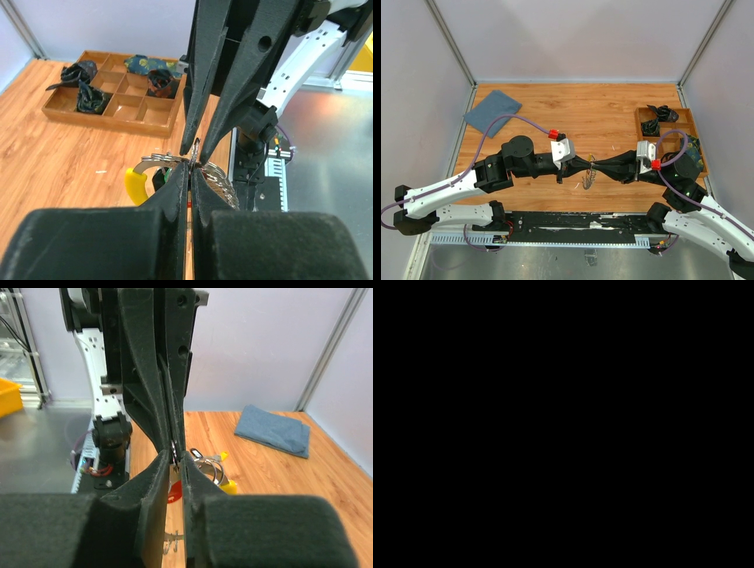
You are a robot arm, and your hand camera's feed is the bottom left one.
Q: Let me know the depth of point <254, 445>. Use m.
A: about 0.74 m
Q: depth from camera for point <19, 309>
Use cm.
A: about 61 cm
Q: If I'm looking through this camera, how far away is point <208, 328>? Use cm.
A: about 74 cm
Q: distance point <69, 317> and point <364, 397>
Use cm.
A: about 87 cm
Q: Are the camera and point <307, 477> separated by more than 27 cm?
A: yes
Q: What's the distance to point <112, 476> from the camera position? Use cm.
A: about 57 cm
